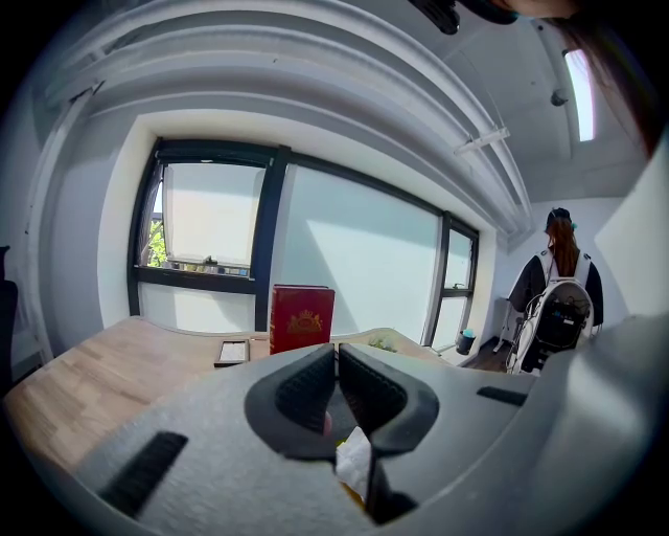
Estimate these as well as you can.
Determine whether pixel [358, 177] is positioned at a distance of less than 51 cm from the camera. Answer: No.
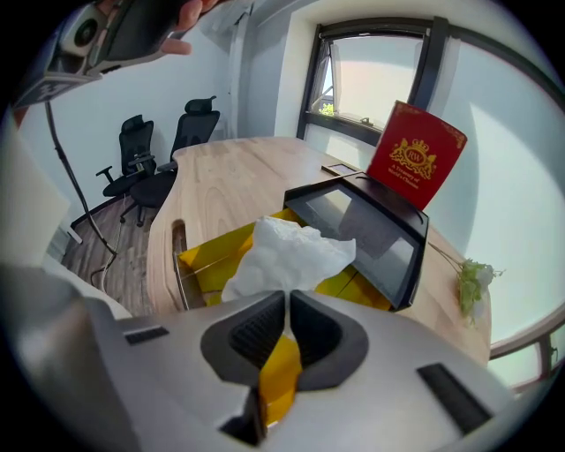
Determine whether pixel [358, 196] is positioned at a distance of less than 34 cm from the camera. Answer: Yes.
